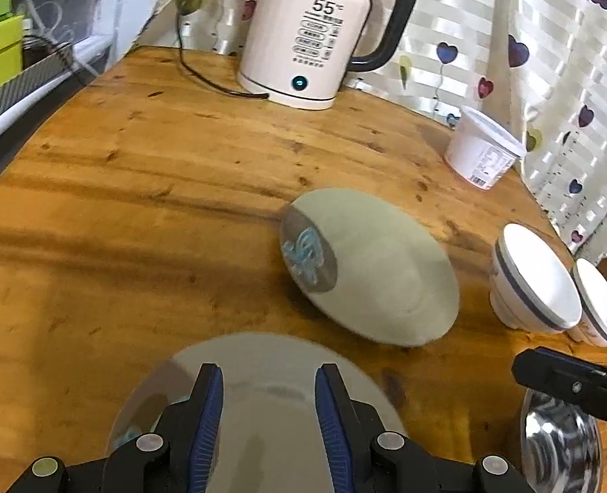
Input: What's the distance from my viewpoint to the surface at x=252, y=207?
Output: 27.9 centimeters
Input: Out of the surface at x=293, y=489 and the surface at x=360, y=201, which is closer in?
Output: the surface at x=293, y=489
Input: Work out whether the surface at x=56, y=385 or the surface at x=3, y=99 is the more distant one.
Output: the surface at x=3, y=99
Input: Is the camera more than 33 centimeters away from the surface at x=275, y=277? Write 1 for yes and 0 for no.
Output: 0
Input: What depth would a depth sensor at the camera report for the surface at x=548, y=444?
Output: 21.0 centimeters
